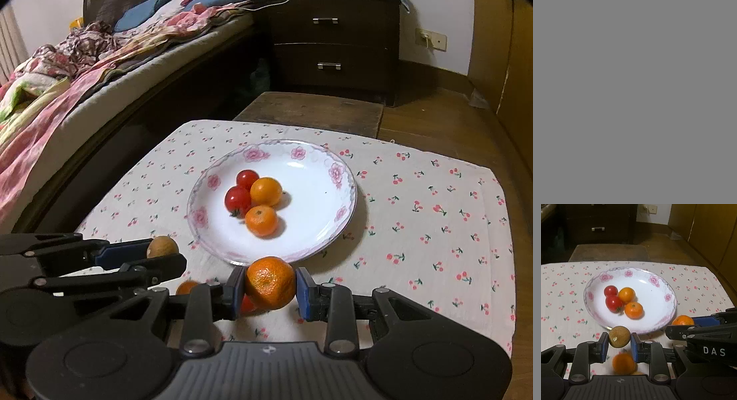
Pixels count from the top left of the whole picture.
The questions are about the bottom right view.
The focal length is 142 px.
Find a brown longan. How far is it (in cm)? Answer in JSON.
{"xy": [619, 336], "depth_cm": 14.8}
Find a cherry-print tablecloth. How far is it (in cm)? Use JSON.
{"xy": [545, 308], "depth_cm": 28.1}
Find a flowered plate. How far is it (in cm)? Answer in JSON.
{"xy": [666, 296], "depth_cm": 29.5}
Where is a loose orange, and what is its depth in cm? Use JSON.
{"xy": [623, 363], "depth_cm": 18.9}
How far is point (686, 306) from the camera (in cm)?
30.7
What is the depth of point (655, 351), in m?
0.09
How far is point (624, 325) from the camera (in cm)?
25.9
